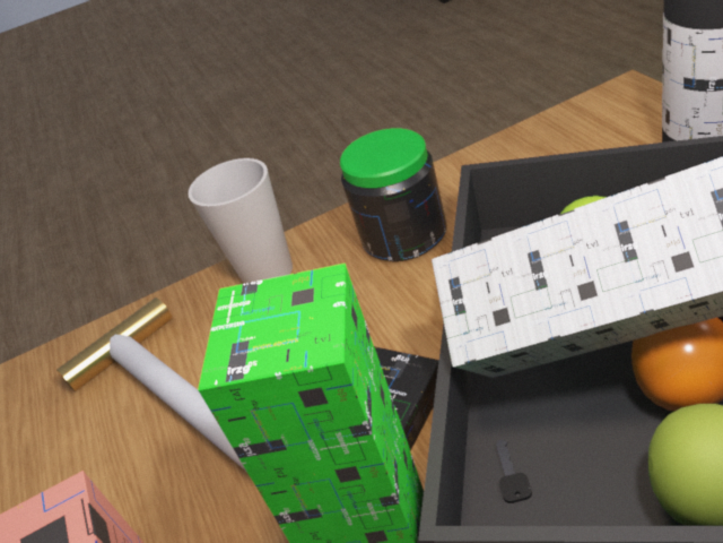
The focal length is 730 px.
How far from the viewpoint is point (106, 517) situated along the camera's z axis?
0.439 metres

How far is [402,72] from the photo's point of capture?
8.658 ft

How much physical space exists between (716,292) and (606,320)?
2.53 inches

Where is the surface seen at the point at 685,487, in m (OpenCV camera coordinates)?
(0.184, 0.122, 0.408)

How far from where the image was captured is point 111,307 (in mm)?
1989

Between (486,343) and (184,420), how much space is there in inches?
11.53

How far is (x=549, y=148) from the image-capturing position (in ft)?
2.653

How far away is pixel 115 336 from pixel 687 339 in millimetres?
502

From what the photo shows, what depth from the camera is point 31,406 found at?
2.294ft

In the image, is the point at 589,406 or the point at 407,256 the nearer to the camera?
the point at 589,406

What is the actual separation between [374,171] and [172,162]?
6.590 feet

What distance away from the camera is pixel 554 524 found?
0.474 meters

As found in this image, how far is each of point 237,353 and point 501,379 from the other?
28.6cm

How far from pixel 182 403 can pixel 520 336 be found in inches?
11.82

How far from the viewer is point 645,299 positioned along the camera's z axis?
0.427 meters

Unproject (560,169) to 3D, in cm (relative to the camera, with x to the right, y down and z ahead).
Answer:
(18.3, -9.4, 66.3)

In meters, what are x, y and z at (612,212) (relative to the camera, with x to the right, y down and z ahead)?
(0.157, -0.037, 0.449)

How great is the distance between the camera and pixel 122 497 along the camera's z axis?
589 millimetres

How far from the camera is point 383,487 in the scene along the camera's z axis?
389 millimetres
